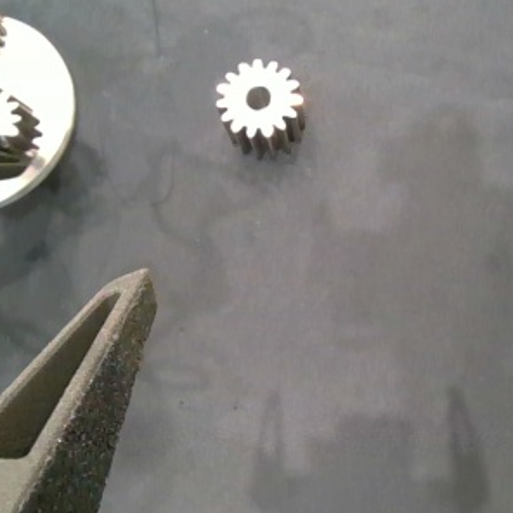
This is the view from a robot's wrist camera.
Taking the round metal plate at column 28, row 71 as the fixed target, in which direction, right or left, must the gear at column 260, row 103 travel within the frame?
Left.
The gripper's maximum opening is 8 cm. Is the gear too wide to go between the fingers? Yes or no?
No.
